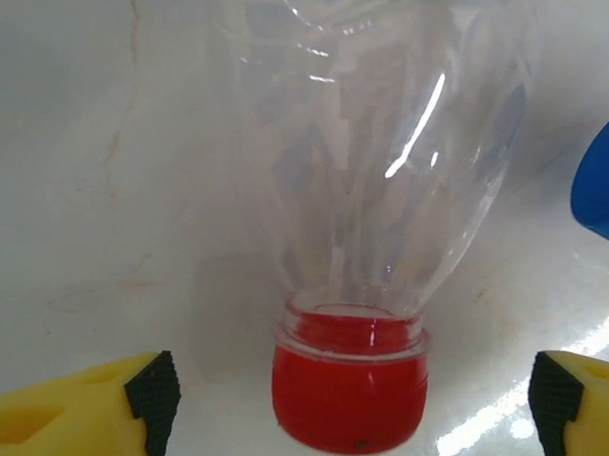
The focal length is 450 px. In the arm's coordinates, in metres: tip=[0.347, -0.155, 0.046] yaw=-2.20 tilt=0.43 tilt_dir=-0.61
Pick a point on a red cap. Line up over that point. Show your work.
Red cap: at (349, 391)
Spot straight below the gripper: (351, 374)
Error right in the image ≈ 0.000 m
Error up in the image ≈ 0.002 m
Image right, in the arm's axes = (cos(yaw), sin(yaw)) = (cos(-2.20), sin(-2.20)) = (-0.589, -0.808)
Image up, in the arm's axes = (-sin(yaw), cos(yaw)) = (0.808, -0.589)
Move = error right × image right + error up × image up = 0.000 × (-0.589, -0.808) + 0.002 × (0.808, -0.589) = (0.002, -0.001) m
Goal = tip + move = (0.347, -0.155) + (0.002, -0.001) = (0.349, -0.156) m
Distance to move = √(0.002² + (-0.001)²) = 0.002 m
Already lined up (within 0.02 m)? 0.002 < 0.02, so yes
